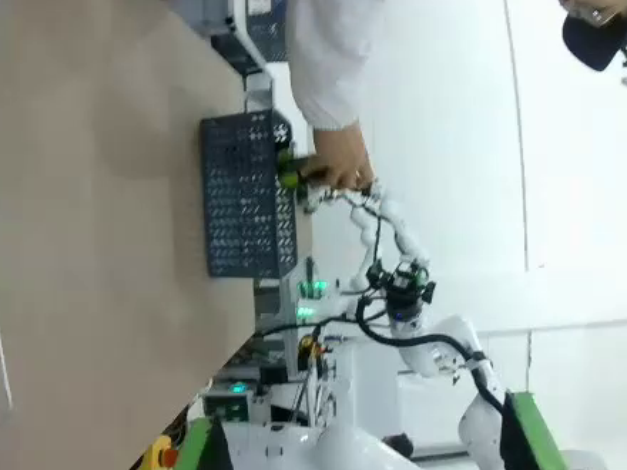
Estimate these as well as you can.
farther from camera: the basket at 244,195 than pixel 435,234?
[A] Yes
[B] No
[B]
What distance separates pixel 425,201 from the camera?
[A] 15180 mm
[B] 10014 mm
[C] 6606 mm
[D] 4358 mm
[D]
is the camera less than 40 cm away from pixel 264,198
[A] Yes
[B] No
[B]
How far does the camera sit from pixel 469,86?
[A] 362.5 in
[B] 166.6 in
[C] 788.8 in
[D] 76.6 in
[B]
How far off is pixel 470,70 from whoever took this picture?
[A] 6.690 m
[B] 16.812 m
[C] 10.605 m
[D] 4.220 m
[D]
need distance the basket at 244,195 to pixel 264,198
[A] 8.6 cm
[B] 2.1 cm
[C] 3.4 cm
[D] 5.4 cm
[C]
